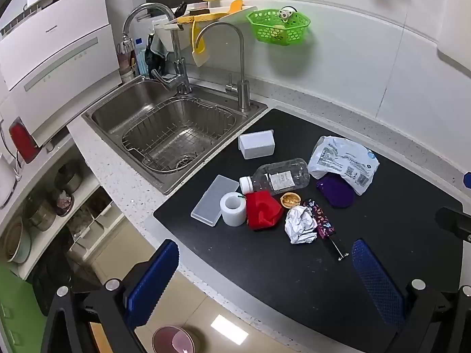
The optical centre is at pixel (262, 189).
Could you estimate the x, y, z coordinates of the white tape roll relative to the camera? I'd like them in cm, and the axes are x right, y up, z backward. (-5.2, -3.3, -34.9)
